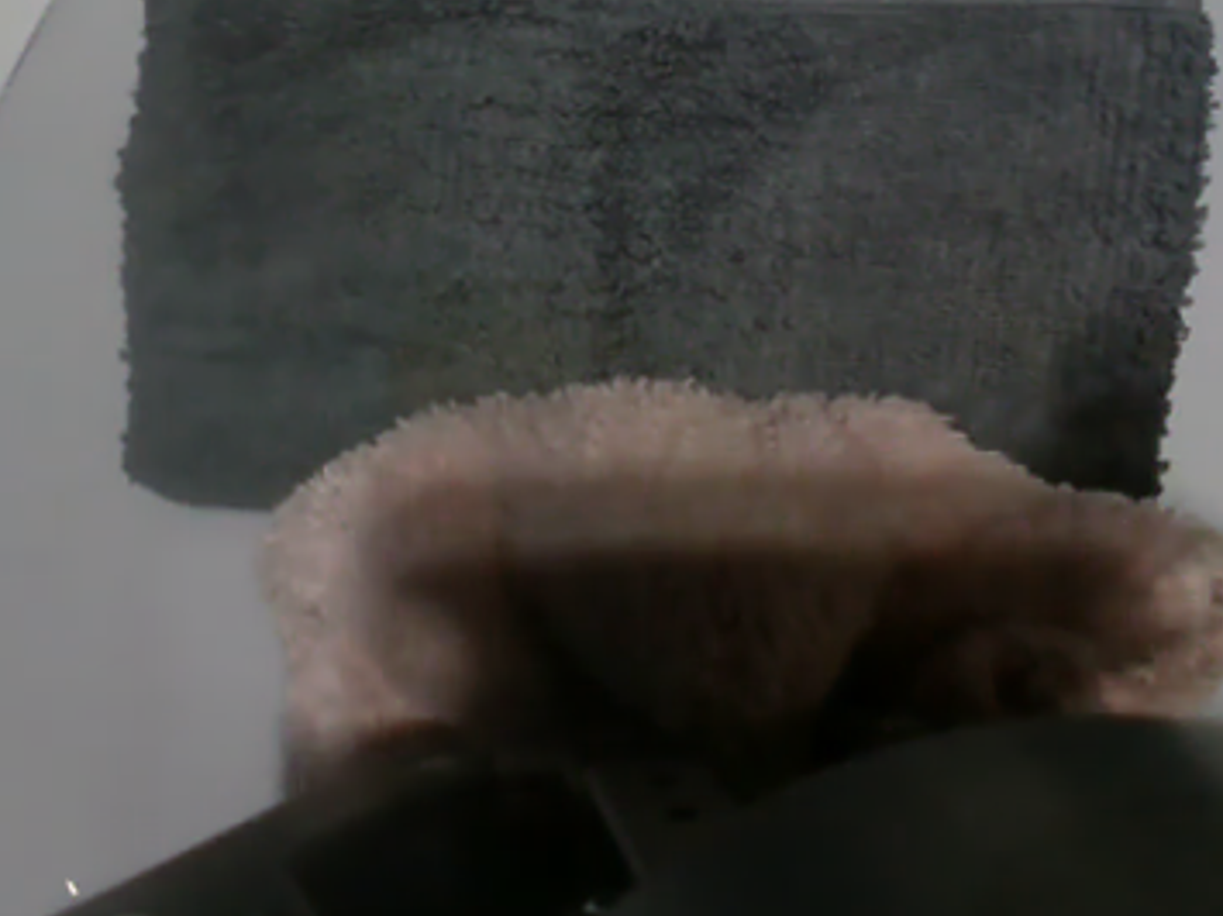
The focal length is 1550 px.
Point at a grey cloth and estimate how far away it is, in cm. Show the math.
Location: (528, 163)
Endpoints: (121, 183), (1199, 166)
Size in the image = √((1199 - 121)² + (183 - 166)²) = 1078 px
Real size ≈ 18.4 cm
Distance = focal length × real size / size in the image = 1550 × 18.4 / 1078 = 26.5 cm
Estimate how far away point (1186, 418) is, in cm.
31.7
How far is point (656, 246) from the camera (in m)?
0.27
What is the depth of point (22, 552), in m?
0.32
